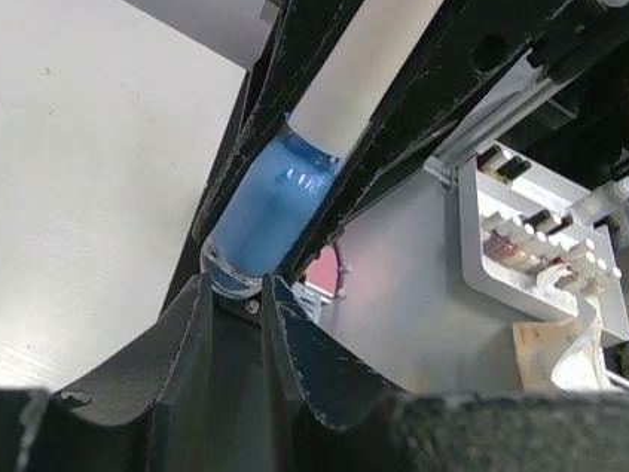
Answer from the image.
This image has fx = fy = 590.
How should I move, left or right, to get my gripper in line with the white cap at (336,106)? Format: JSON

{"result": "right"}

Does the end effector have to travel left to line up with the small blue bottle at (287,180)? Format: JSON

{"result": false}

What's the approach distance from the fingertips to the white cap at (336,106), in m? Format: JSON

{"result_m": 0.027}

